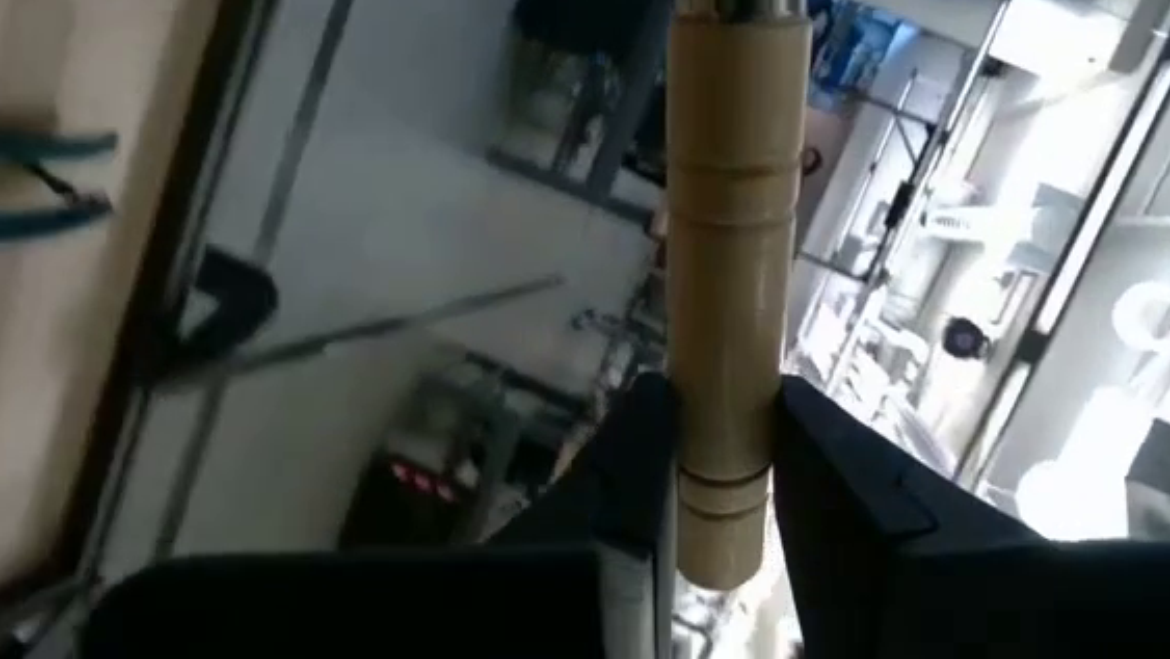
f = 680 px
| the wooden handle measured width | 16 millimetres |
| distance from camera to the wooden handle | 84 millimetres |
